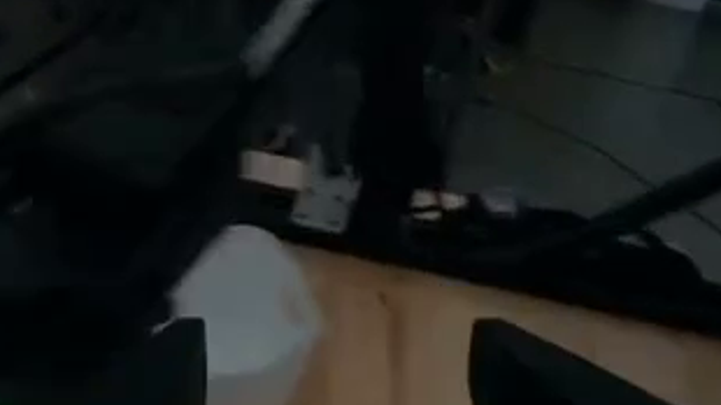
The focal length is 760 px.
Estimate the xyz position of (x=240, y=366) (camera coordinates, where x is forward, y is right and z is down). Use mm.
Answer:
(477, -78, 106)

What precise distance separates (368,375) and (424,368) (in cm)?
5.1

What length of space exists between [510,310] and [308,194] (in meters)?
0.228

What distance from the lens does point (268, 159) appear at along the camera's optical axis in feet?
2.836

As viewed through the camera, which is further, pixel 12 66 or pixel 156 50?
pixel 12 66

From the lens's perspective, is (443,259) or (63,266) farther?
(443,259)

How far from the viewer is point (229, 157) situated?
0.273 metres

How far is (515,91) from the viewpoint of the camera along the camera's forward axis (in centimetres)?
390.9

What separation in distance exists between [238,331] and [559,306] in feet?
1.100

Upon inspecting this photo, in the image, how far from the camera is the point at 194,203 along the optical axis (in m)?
0.255

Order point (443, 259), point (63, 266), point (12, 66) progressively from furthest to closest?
1. point (12, 66)
2. point (443, 259)
3. point (63, 266)

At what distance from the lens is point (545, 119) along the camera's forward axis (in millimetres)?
3645

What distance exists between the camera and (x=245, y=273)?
559 millimetres

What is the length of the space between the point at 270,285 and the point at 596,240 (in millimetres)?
350

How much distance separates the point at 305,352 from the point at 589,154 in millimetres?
3076

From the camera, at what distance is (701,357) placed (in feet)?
2.348

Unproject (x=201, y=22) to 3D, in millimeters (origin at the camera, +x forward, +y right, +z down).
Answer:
(307, -66, -74)

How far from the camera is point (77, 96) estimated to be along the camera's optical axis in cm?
26.2

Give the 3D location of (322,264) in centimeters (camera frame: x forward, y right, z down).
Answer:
(70.2, -3.8, 5.8)

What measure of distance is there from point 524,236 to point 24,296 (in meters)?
0.631

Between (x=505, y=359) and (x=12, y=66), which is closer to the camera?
(x=505, y=359)

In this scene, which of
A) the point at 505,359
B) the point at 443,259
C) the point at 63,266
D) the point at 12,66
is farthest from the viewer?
the point at 12,66

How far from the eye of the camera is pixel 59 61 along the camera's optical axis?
3.078m
